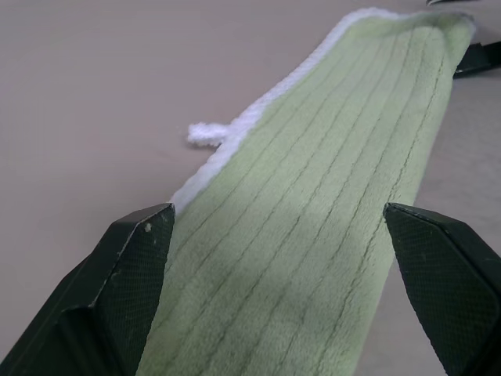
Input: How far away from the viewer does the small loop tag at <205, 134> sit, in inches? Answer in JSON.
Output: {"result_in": 7.7}
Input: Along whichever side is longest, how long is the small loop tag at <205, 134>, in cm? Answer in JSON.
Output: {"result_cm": 2.6}
